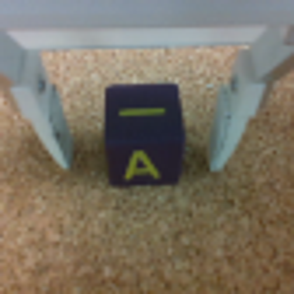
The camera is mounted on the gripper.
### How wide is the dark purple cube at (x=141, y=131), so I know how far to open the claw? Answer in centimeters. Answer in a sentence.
The dark purple cube at (x=141, y=131) measures 3.4 centimeters across.

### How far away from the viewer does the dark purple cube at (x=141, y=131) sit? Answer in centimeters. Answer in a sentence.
From the viewpoint of this photo, the dark purple cube at (x=141, y=131) is 16.0 centimeters away.

